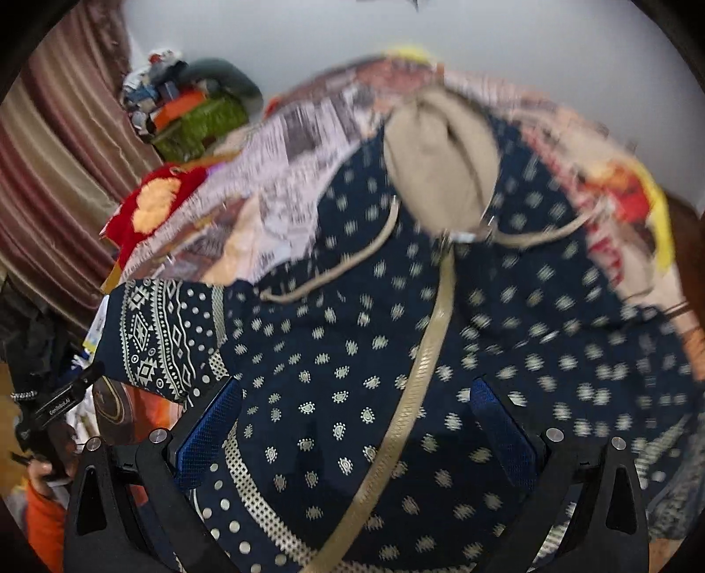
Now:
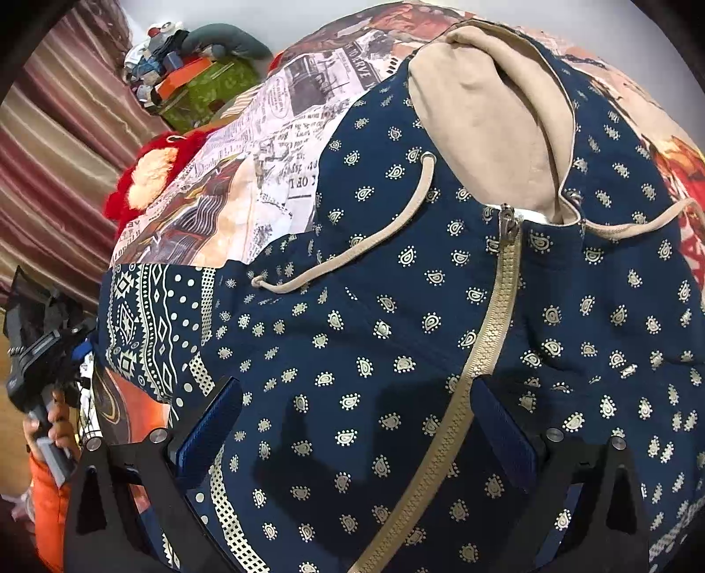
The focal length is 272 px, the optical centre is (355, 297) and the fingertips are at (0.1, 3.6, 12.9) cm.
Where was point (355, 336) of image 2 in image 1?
[344, 326]
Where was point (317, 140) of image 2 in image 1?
[312, 186]
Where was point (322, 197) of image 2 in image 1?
[321, 231]
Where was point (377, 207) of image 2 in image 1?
[359, 237]
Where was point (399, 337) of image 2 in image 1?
[376, 324]
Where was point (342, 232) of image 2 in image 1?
[334, 254]
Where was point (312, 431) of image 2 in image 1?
[313, 395]
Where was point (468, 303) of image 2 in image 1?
[422, 299]
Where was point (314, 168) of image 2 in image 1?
[310, 208]
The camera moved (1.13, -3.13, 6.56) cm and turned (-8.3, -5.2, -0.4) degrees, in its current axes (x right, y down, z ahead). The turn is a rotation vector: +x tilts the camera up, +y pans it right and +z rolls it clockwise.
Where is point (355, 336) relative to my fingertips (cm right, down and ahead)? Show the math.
In image 1: (344, 326)
Lens distortion: small
With the camera's turn undone = (344, 326) rotated by (8.3, 5.2, 0.4) degrees = (369, 286)
Parallax in y = 286 - 336 = -50 px
Pixels from centre = 286 - 297 = -11 px
Depth = (focal length * move down - pixels from centre * move ahead) / parallax = (272 * (-3.13) - (-11) * 6.56) / (-50) = (-851.36 - (-72.16)) / (-50) = -779.2 / (-50) = 15.6 cm
Right of the camera = (x - centre x) * depth / focal length = (355 - 355) * 15.6 / 272 = 0.0 cm
Down from the camera = (y - centre y) * depth / focal length = (336 - 297) * 15.6 / 272 = 2.2 cm
From the fingertips = (right, down, depth) - fingertips = (0.0, 2.2, 15.6) - (0.1, 3.6, 12.9) = (-0.1, -1.4, 2.7) cm
Between the fingers? no
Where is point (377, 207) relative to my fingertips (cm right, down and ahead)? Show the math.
In image 1: (359, 237)
Lens distortion: too large to triangulate
Depth ≈ 15.3 cm
Right of the camera ≈ 1.3 cm
Down from the camera ≈ -5.3 cm
From the fingertips = (right, down, depth) - fingertips = (1.3, -5.3, 15.3) - (0.1, 3.6, 12.9) = (1.2, -8.9, 2.4) cm
Between the fingers? no
